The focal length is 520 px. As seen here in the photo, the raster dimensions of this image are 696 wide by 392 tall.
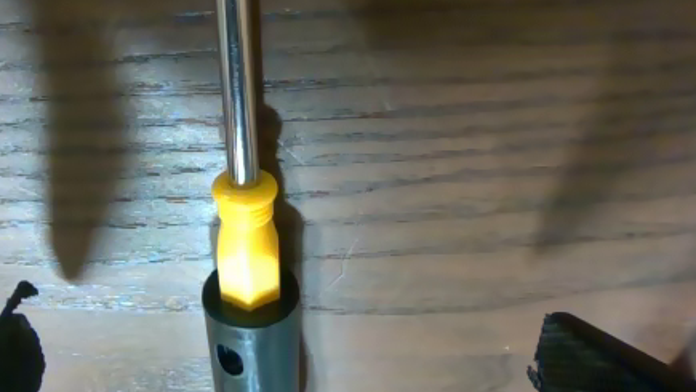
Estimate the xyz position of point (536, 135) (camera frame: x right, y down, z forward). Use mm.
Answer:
(32, -11, 94)

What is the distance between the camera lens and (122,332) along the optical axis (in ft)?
0.37

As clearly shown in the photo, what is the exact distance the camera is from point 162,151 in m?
0.09

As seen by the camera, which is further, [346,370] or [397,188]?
[346,370]

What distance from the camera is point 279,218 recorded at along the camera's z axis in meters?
0.10

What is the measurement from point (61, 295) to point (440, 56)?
8.9cm

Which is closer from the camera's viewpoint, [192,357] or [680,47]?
[680,47]

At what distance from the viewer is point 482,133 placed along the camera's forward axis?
0.302 feet

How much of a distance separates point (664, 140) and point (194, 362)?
0.11 meters

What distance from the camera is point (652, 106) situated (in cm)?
9.3

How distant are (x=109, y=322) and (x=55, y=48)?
0.06m

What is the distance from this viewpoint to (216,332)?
3.62 inches

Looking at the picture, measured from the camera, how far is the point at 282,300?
0.308 feet

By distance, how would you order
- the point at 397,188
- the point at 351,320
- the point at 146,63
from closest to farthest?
the point at 146,63 < the point at 397,188 < the point at 351,320

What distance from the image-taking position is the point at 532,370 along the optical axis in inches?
5.33

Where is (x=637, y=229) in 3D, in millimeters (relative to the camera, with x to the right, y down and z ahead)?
(56, 6, 110)

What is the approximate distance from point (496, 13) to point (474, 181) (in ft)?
0.10
